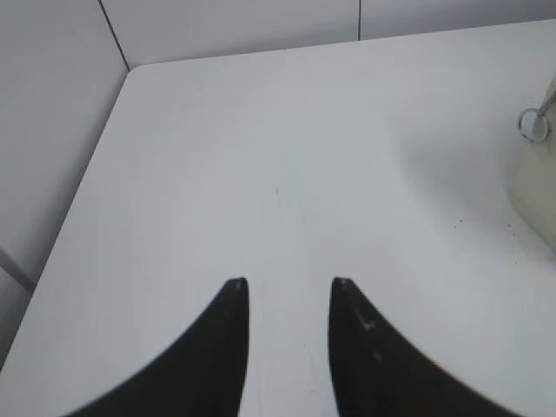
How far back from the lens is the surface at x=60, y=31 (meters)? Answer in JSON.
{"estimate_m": 0.54}
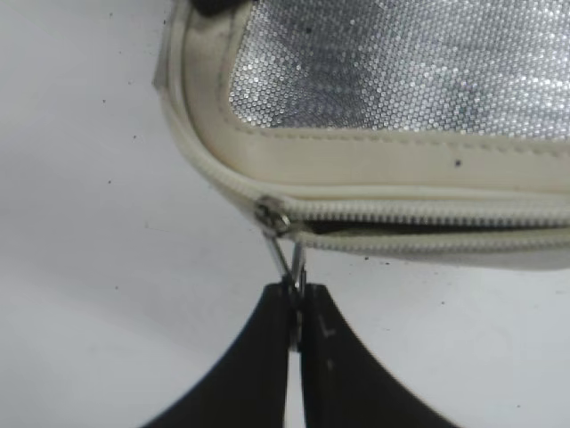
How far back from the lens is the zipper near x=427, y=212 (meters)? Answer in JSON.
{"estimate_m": 0.09}
